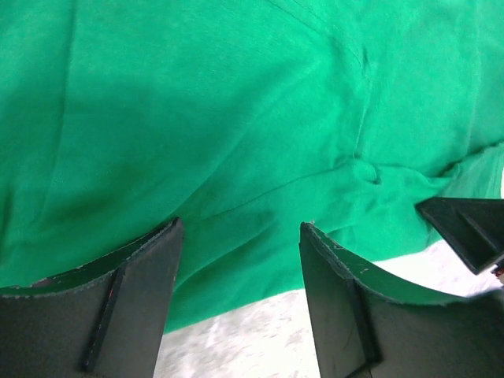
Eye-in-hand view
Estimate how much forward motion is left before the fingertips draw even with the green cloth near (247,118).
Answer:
approx. 5.1cm
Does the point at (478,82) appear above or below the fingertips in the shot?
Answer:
above
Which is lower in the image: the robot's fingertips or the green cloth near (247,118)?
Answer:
the robot's fingertips
